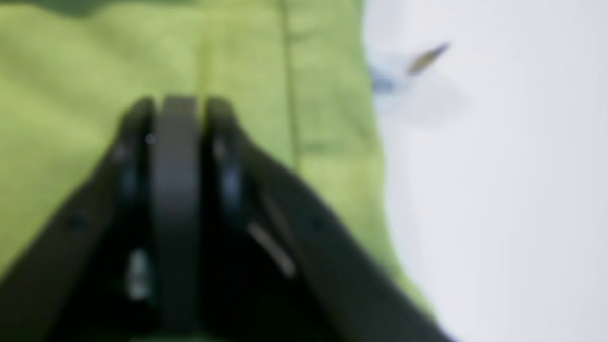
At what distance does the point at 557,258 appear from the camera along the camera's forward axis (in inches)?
5.72

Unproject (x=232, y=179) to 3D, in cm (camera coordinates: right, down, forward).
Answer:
(-1.2, 0.1, 9.2)

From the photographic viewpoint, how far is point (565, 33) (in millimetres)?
165

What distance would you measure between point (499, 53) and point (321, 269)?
10.6 centimetres

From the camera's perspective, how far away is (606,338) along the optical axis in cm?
14.1

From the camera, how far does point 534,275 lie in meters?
0.143

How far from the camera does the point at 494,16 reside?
0.533 feet

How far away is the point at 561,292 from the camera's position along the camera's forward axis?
143mm

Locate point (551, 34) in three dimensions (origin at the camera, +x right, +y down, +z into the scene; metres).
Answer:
(0.064, -0.036, 0.164)

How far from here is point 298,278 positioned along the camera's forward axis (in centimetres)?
7.5

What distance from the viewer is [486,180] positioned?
0.486ft

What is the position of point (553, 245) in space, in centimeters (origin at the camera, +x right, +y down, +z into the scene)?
(5.8, 1.8, 14.6)

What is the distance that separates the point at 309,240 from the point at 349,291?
0.42 inches

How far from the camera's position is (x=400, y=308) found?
0.071 meters
